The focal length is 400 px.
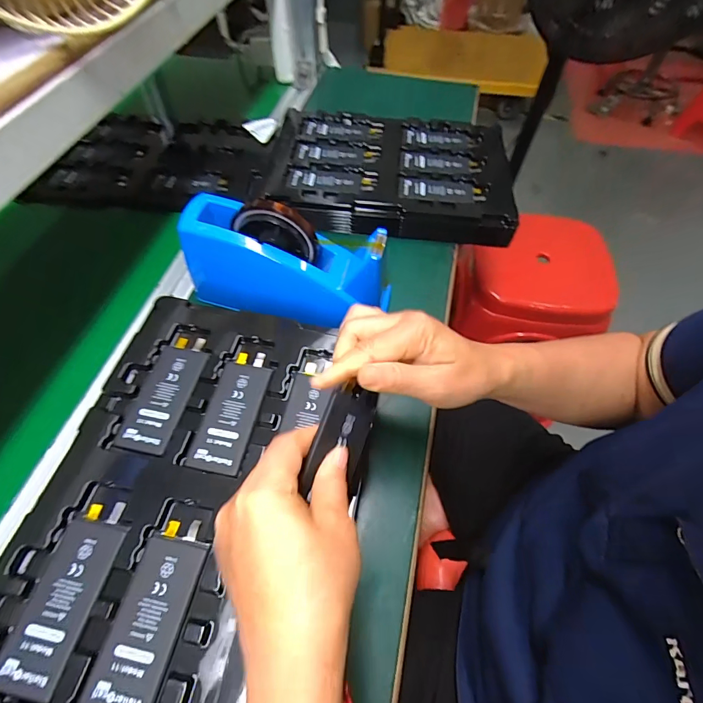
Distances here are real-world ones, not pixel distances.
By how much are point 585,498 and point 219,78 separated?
90.8cm

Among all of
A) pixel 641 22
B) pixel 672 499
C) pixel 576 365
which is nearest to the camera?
pixel 672 499

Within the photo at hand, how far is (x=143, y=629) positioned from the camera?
0.834 ft

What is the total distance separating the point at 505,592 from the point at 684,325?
266 mm

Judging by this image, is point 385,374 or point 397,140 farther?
point 397,140

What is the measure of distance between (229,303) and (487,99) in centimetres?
200.2

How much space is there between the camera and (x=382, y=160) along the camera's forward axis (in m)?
0.550

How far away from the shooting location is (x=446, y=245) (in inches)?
20.39

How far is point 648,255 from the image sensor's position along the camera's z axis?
1882 mm

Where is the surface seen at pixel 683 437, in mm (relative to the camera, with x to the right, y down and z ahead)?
(206, 53, 246)

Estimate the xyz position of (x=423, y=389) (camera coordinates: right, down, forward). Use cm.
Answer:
(4.8, 2.5, 26.2)

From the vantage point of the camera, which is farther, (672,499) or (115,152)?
(115,152)

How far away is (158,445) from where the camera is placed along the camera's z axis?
0.316m

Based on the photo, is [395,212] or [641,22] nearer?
[395,212]

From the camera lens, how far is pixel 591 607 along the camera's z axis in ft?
0.767

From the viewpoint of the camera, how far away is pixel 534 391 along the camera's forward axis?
326mm

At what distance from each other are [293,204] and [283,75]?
406 millimetres

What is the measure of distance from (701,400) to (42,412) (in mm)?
782

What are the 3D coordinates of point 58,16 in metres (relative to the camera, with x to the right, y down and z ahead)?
(-0.228, -0.260, 0.308)

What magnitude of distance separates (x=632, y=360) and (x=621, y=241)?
1919 mm

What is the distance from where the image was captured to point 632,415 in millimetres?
361

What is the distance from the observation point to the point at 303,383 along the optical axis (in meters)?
0.353

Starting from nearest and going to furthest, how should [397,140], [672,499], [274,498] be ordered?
[274,498]
[672,499]
[397,140]
